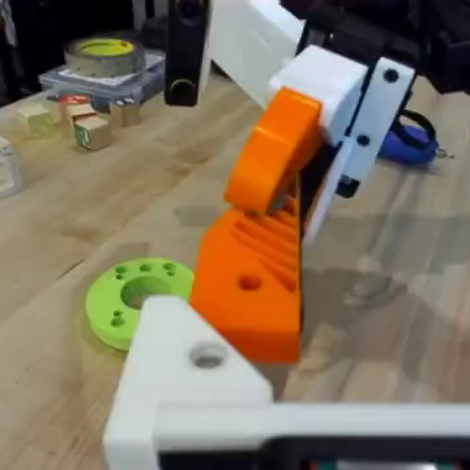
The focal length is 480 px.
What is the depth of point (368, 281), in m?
0.431
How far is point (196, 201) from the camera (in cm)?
51.0
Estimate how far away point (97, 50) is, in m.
0.708
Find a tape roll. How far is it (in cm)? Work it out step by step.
Location: (102, 58)
Edges: (65, 57), (144, 57)
Size in pixels = 144 - 65 = 79 px
True size: about 10.8 cm
Distance from the camera = focal length * true size / size in pixels = 480 * 10.8 / 79 = 65.6 cm
